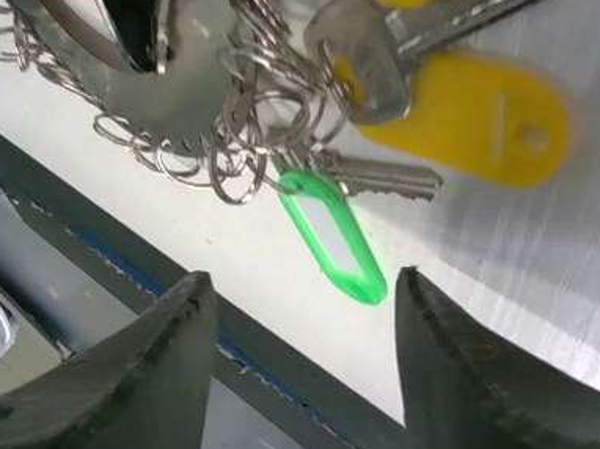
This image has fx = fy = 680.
A gripper closing on the yellow tag seen at <487, 123> needs an opening of about 3.0 cm.
Ranking the yellow tag seen at <487, 123> and the green tag seen at <316, 206> by depth, the farther comes out as the green tag.
